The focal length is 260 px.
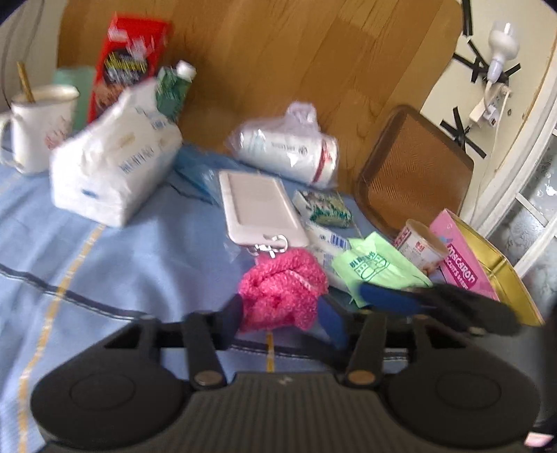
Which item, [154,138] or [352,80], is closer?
[154,138]

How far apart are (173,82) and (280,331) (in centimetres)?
33.7

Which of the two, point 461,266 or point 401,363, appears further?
point 461,266

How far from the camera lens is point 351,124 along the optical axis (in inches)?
19.33

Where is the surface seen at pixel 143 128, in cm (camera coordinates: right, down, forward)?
(-14.0, -11.0, 21.4)

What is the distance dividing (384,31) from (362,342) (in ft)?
1.777

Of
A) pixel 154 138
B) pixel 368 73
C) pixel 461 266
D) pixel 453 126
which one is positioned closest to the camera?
pixel 154 138

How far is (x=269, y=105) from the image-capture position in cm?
44.4

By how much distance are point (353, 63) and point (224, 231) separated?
16.00 inches

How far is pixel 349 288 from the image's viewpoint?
0.238 metres

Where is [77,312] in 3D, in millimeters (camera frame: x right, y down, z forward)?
(-138, 49, 126)

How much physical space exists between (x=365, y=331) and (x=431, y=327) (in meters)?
0.026

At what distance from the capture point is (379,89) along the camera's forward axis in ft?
1.446

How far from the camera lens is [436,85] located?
43.5 cm

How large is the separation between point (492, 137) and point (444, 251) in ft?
1.707

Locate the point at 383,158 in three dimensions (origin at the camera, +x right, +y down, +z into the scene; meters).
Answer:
(0.208, -0.169, 0.501)

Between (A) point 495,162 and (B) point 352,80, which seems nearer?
(B) point 352,80

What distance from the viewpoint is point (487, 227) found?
0.667m

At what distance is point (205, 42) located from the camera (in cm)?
34.1

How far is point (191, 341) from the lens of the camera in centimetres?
7.6

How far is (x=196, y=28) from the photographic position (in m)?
0.319

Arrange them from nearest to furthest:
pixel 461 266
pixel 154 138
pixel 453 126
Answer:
pixel 154 138
pixel 461 266
pixel 453 126

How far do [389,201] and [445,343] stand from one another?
528mm
